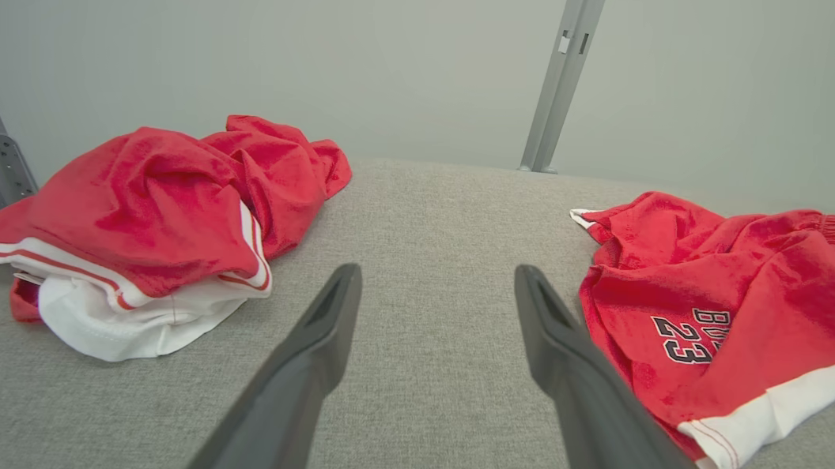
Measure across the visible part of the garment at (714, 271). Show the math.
Physical size ≈ 18.2 cm
Edges: (650, 193), (825, 406)
Size in the image = √((825 − 650)² + (406 − 193)²) = 276 px
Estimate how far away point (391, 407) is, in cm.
18.5
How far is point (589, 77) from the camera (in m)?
0.679
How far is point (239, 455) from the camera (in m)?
0.060
